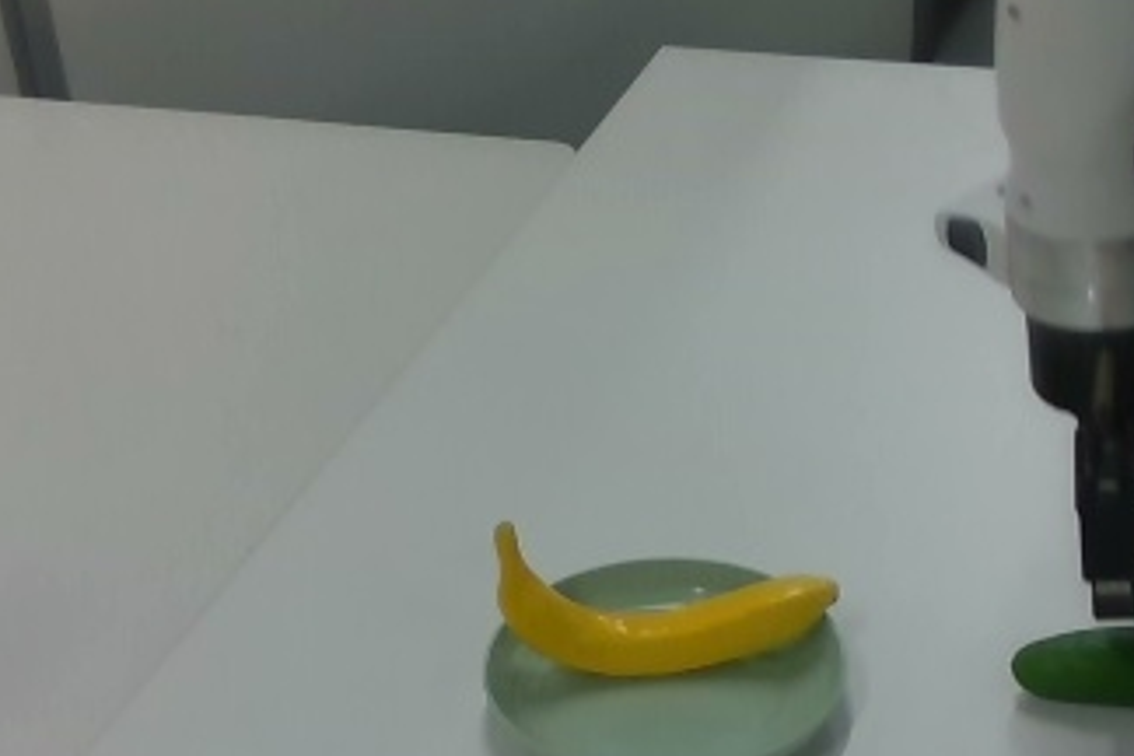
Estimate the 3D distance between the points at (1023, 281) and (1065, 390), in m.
0.059
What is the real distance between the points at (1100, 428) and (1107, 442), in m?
0.009
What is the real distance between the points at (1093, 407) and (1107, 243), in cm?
9.3
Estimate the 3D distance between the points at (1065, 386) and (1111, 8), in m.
0.191
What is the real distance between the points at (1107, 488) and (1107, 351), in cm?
6.2
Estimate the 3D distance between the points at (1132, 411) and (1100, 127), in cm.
15.2
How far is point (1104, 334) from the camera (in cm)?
99.0
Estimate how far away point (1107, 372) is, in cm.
97.5
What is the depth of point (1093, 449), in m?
1.003
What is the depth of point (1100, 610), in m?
1.061
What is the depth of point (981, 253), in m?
1.001
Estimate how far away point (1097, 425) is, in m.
0.996
